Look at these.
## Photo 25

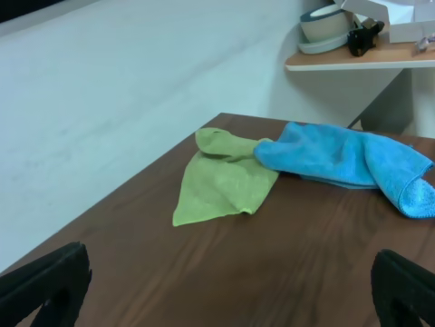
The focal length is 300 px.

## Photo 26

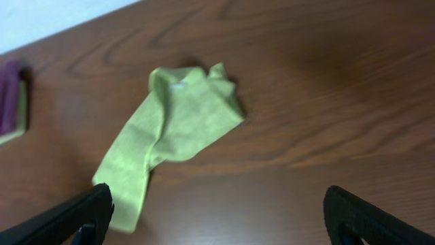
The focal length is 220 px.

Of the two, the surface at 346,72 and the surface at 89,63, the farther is the surface at 89,63.
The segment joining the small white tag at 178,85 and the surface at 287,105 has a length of sixteen centimetres.
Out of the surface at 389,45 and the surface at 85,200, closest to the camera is the surface at 85,200.
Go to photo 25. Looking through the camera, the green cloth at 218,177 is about fifty-four centimetres away.
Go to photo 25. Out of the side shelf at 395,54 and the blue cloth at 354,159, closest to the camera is the blue cloth.
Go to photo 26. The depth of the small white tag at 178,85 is thirty-four centimetres.
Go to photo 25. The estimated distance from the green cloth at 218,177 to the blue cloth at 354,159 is twenty-three centimetres.
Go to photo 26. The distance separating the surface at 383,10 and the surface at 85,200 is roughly thirty-nine centimetres.
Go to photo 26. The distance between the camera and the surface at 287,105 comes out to thirty-one centimetres.
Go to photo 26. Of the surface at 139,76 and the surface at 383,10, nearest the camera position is the surface at 383,10.
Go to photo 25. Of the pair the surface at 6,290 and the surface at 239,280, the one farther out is the surface at 239,280.
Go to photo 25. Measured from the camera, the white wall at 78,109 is sixty-three centimetres away.
